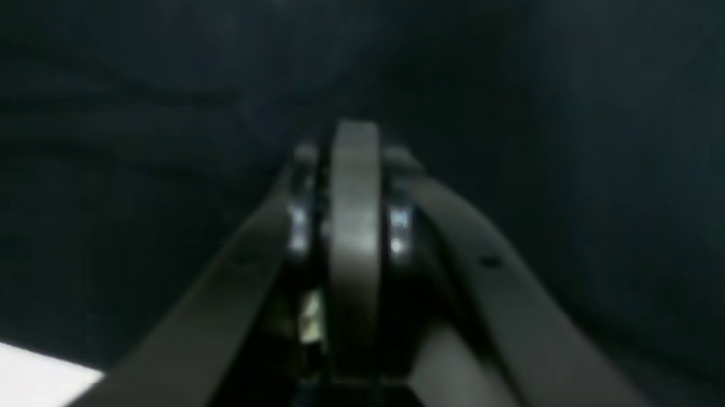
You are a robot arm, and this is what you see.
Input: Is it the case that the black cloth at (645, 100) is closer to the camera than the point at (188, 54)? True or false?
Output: true
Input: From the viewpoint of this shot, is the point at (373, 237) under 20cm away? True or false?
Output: true
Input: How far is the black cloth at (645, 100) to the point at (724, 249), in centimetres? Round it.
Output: roughly 5cm
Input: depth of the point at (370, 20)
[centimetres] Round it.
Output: It's roughly 18cm from the lens.
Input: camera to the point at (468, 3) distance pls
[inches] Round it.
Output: Roughly 7in from the viewpoint.
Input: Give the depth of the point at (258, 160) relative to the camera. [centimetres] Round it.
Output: It's 18cm away.
